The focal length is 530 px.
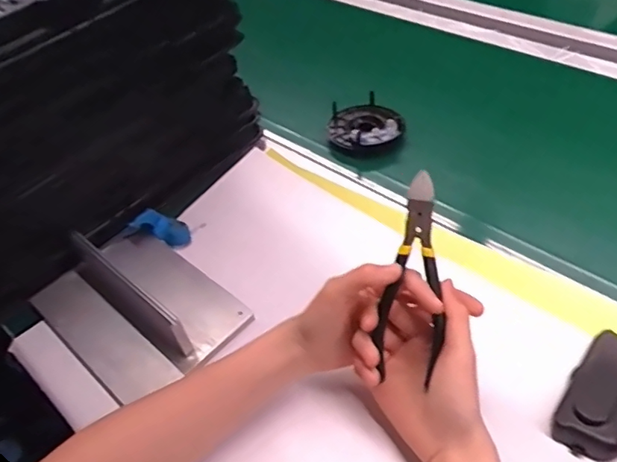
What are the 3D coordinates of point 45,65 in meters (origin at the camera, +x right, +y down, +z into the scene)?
(-0.241, -0.151, 0.486)

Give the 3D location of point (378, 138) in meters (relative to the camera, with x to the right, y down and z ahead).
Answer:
(0.090, -0.119, 0.678)

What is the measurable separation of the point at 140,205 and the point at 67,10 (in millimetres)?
226

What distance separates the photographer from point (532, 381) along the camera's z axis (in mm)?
445

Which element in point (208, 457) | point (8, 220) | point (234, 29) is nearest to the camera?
point (208, 457)

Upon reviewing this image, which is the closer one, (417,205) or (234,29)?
(417,205)

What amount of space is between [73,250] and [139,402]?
23.3 cm

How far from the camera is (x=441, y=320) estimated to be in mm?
377

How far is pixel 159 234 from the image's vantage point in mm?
604

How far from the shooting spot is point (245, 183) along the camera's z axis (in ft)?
2.195

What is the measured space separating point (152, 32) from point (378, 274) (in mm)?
349

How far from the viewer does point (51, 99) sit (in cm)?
51.1

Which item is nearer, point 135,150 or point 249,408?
point 249,408

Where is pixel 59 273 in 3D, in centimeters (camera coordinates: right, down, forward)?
(-27.5, 4.6, 58.6)

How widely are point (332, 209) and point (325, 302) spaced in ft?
1.101

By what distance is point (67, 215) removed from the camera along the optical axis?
55.8cm

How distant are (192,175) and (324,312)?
0.333 meters

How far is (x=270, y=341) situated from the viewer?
0.431 meters

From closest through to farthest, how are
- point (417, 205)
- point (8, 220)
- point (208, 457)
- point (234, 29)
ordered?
point (417, 205), point (208, 457), point (8, 220), point (234, 29)

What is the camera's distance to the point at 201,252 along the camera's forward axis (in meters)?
0.619

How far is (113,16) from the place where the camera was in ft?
1.634

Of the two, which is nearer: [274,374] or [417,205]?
[417,205]

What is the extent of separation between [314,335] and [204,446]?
4.95 inches
